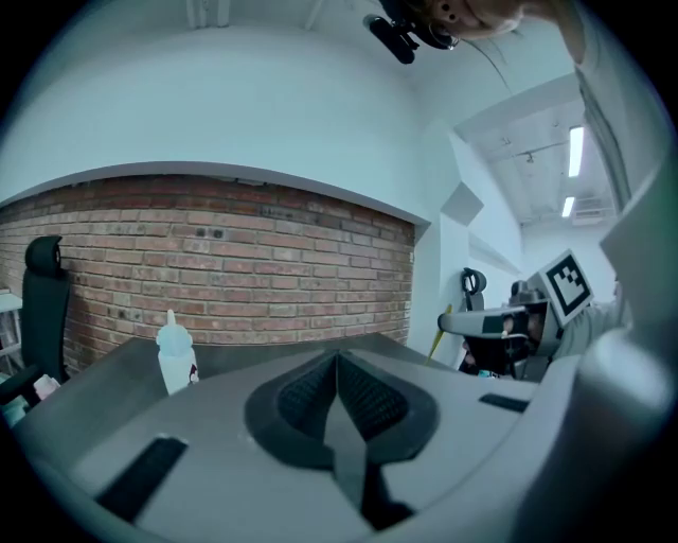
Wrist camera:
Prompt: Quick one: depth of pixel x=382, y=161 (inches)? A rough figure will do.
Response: 28

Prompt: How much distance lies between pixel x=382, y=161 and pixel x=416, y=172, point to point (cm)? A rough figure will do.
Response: 28

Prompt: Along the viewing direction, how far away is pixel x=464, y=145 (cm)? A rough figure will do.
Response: 77

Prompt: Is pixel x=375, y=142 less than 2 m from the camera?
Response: Yes.

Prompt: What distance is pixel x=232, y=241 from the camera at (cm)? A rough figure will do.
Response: 55

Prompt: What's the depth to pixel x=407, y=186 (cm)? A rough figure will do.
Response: 78

